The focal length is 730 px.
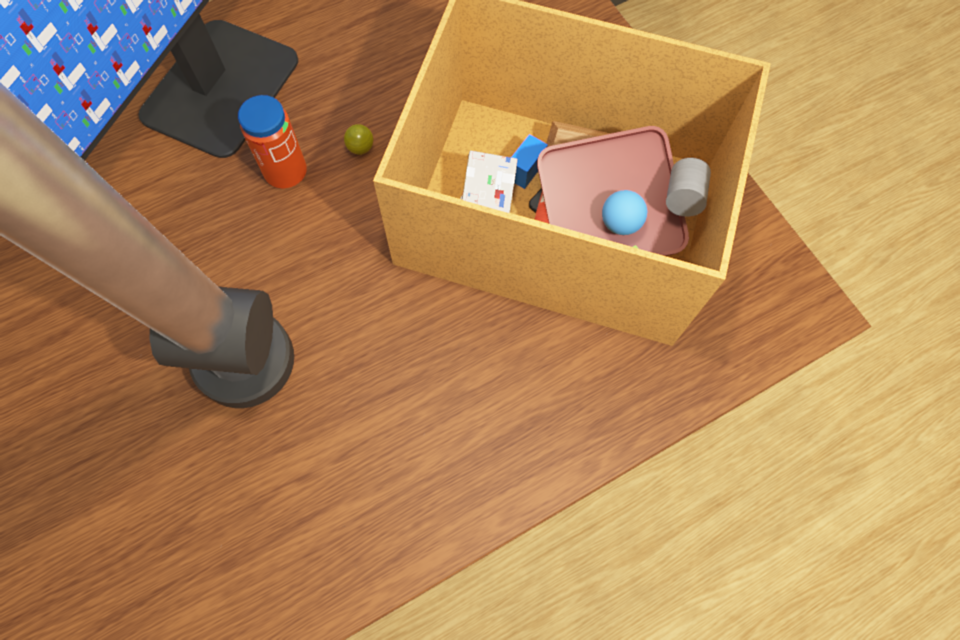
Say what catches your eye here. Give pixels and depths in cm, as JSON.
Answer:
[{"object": "box", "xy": [489, 180], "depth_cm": 98.8}]

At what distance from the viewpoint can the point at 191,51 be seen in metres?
1.040

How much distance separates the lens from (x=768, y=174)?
2.152 meters

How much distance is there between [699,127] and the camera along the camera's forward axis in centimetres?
101.7

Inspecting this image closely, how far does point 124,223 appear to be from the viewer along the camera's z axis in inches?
22.06

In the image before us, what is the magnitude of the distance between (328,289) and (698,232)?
0.515 m

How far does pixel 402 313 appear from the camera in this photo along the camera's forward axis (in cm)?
100.1

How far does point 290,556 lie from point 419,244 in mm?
416

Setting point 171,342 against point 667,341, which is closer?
point 171,342

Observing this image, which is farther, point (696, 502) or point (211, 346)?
point (696, 502)

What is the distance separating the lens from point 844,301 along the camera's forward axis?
1.014 m

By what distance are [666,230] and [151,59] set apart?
710mm

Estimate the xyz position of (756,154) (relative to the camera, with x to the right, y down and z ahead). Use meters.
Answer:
(0.822, -0.492, 2.176)

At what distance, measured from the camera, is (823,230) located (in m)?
2.087

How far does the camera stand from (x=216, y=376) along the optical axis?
3.052 ft

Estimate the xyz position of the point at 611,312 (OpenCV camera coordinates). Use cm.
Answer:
(17.1, -1.0, 95.0)

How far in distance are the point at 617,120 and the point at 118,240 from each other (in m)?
0.725

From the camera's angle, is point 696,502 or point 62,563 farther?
point 696,502
